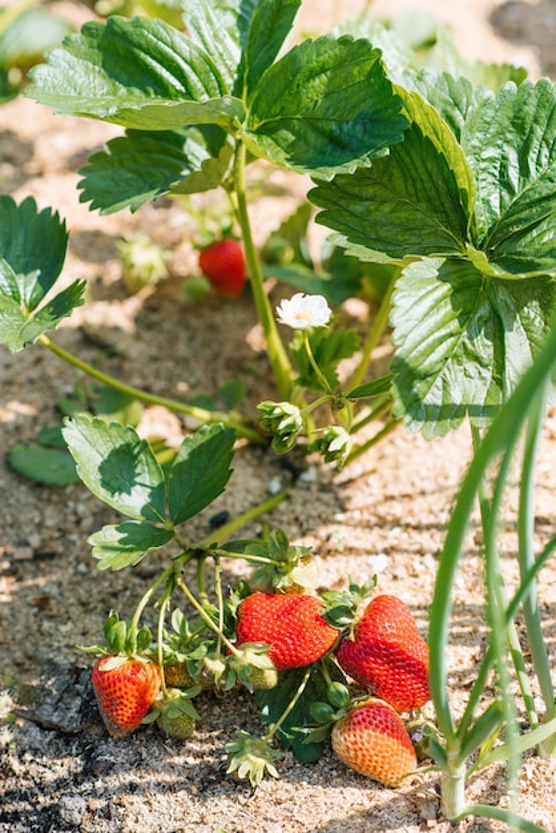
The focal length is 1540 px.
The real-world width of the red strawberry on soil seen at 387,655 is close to 31 mm.
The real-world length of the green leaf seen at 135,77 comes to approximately 80 mm.
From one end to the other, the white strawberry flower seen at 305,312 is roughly 20 mm.
